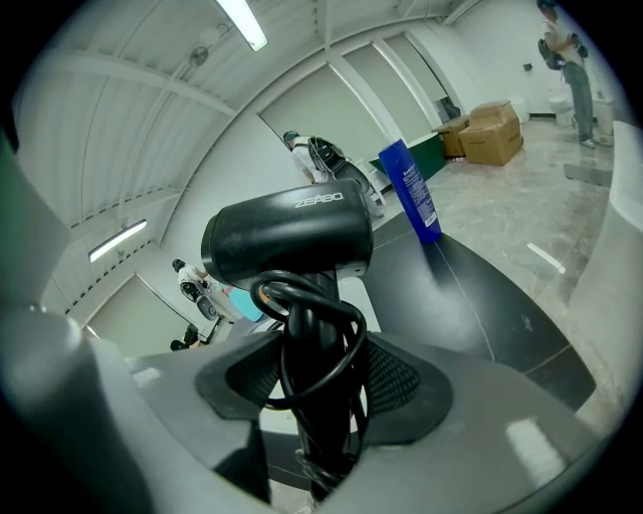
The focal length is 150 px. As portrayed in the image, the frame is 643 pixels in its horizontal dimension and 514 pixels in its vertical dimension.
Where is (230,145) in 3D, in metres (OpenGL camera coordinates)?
(-1.705, 2.173, -2.291)

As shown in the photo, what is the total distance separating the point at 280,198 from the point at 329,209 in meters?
0.034

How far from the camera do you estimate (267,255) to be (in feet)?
0.291

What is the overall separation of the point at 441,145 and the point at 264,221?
10.488ft

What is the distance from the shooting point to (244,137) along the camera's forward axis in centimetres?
224.8

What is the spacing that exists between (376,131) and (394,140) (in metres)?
0.381

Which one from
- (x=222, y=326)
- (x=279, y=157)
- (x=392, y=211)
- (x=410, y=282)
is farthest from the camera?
(x=222, y=326)

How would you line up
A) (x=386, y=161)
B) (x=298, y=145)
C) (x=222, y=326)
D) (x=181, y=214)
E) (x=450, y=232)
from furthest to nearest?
1. (x=222, y=326)
2. (x=181, y=214)
3. (x=298, y=145)
4. (x=450, y=232)
5. (x=386, y=161)

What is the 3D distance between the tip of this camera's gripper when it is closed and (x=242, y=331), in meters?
0.547

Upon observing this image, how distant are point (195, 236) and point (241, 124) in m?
2.721

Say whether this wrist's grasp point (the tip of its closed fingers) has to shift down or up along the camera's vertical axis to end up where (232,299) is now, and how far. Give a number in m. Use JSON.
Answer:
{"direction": "down", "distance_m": 0.093}

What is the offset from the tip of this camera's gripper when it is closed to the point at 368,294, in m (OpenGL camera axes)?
(0.102, -0.019, -0.177)

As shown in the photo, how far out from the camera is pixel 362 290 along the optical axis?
0.988 feet

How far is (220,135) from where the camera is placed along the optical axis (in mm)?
2162

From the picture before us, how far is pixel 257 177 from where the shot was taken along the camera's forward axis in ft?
8.641

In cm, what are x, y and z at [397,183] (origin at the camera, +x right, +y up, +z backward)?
(12.3, 11.7, -21.0)

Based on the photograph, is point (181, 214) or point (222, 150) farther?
point (181, 214)

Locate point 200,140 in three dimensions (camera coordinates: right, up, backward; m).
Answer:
(-2.169, 2.154, -1.934)

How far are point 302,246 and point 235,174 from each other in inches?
133.92

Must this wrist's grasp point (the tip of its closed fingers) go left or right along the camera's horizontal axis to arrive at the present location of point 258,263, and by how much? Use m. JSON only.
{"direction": "left", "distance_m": 0.031}

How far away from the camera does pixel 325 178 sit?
1779mm

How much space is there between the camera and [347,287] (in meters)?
0.338

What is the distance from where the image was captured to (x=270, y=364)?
2.96 inches

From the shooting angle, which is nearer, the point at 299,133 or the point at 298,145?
the point at 298,145

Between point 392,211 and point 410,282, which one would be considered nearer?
point 410,282

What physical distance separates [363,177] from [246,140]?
2.351 meters

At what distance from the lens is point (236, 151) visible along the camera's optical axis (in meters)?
2.364
